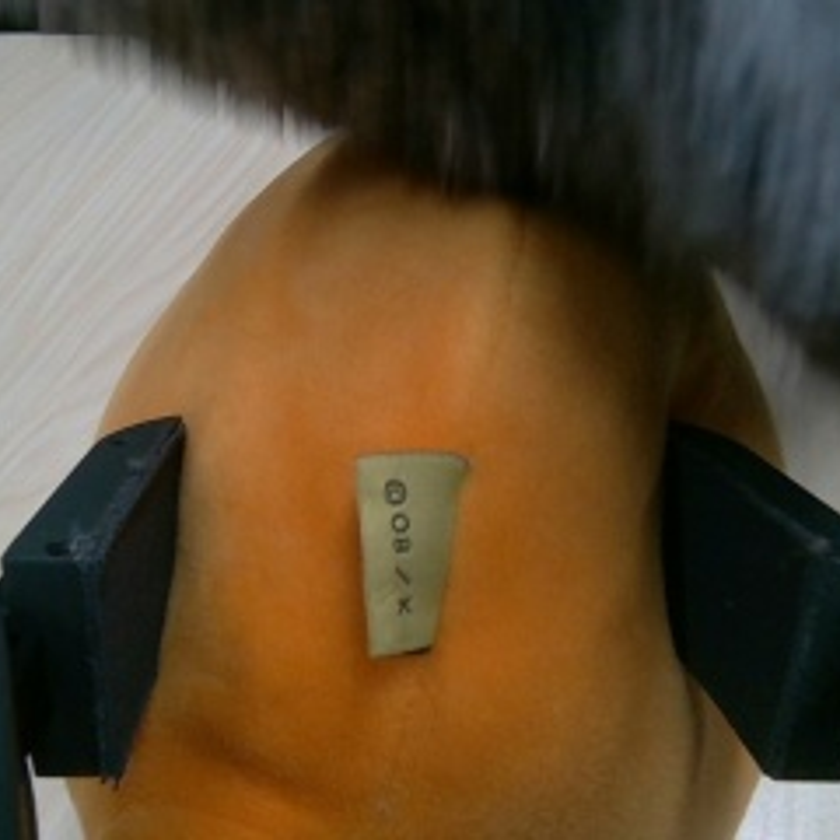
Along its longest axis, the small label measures 0.8 in.
